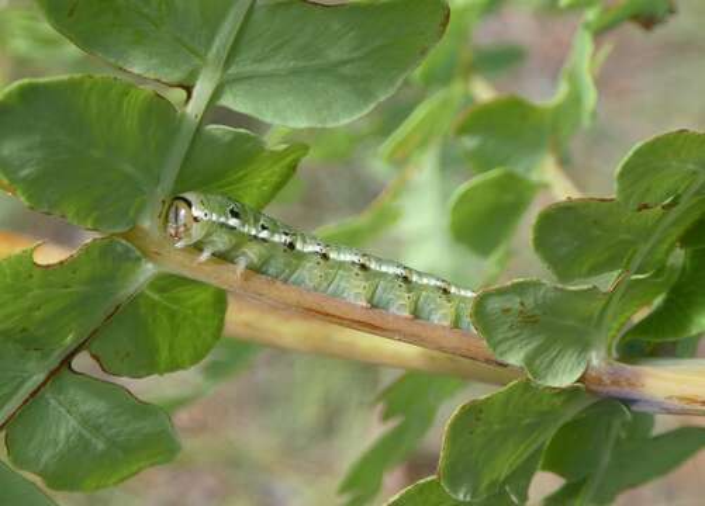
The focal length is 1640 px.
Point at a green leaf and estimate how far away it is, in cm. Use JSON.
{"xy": [87, 435], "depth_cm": 19.6}
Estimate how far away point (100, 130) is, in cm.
17.7
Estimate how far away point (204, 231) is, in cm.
18.6
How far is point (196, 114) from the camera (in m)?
0.181
